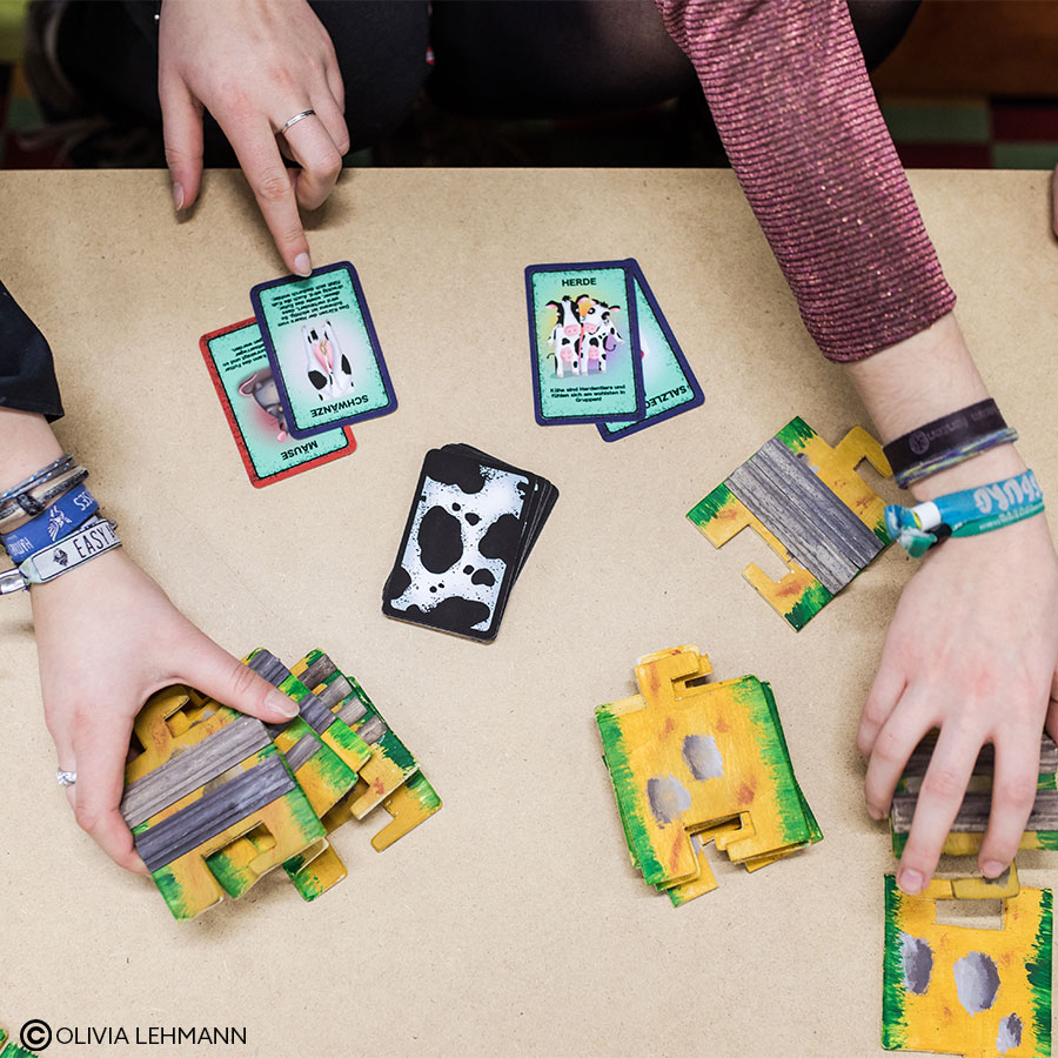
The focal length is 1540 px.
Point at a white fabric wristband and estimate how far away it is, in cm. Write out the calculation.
Position in the image: (69, 551)
Opposite edges: (22, 577), (113, 529)
Span in the image = sqrt((113 - 22)**2 + (577 - 529)**2) = 103 px
Actual span ~ 5.0 cm
Distance = focal length * actual span / span in the image = 1540 * 5.0 / 103 = 74.8 cm
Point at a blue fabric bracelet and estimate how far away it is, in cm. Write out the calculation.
Position in the image: (964, 513)
Opposite edges: (889, 534), (1042, 491)
Span in the image = sqrt((1042 - 889)**2 + (534 - 491)**2) = 159 px
Actual span ~ 7.6 cm
Distance = focal length * actual span / span in the image = 1540 * 7.6 / 159 = 73.6 cm
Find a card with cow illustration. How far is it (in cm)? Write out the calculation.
Position in the image: (464, 541)
Opposite edges: (429, 625), (500, 461)
Span in the image = sqrt((500 - 429)**2 + (625 - 461)**2) = 179 px
Actual span ~ 9.1 cm
Distance = focal length * actual span / span in the image = 1540 * 9.1 / 179 = 78.3 cm
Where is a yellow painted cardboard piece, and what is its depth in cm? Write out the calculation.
Position in the image: (700, 774)
Opposite edges: (653, 654), (735, 861)
Span in the image = sqrt((735 - 653)**2 + (861 - 654)**2) = 223 px
Actual span ~ 10.7 cm
Distance = focal length * actual span / span in the image = 1540 * 10.7 / 223 = 73.9 cm
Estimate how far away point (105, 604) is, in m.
0.74
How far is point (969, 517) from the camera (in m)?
0.73
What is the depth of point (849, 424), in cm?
80.6
